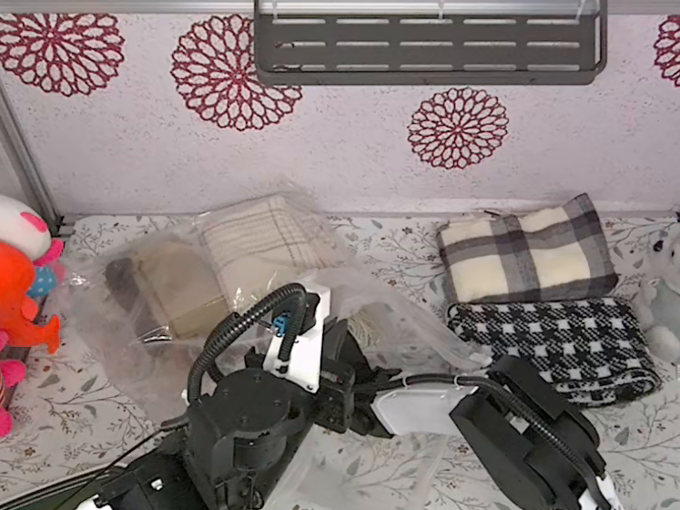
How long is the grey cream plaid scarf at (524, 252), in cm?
27.3
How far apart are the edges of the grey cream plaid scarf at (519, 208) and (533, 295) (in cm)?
17.6
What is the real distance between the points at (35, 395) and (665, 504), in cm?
90.5
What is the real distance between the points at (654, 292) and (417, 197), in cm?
44.7
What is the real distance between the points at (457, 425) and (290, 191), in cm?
69.1
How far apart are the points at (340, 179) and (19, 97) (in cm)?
54.1
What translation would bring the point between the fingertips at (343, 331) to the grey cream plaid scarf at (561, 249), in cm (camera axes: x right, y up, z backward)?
35.4, 10.3, -41.8
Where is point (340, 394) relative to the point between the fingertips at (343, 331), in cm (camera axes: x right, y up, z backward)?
-0.2, -4.7, 10.2
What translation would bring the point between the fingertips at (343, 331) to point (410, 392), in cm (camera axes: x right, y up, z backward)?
7.4, -7.4, -7.0
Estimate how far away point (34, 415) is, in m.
0.982
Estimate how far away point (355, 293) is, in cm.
112.9
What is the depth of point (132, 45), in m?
1.016
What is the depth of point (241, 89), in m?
1.079
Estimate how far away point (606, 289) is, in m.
1.093
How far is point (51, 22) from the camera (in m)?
0.985
